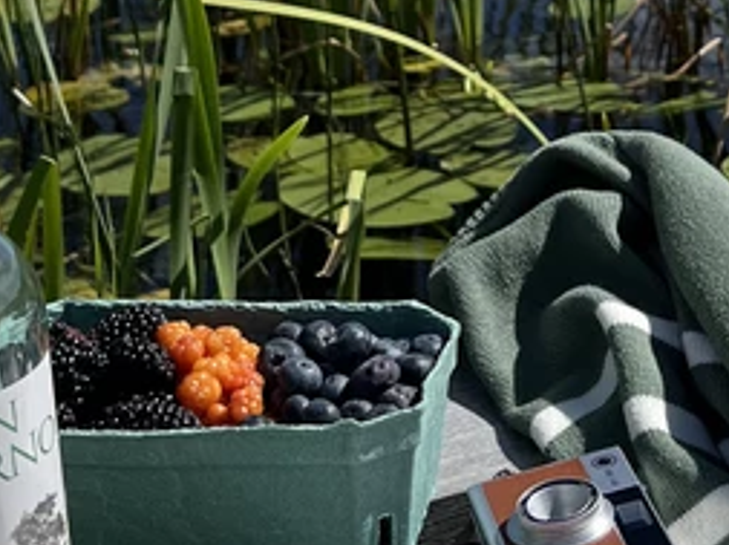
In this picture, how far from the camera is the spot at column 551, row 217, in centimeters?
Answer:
113.4 centimeters.
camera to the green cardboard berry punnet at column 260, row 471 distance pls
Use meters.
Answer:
0.878 meters.
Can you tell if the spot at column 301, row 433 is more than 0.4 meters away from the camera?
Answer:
Yes.
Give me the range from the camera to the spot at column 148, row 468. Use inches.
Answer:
34.8 inches.
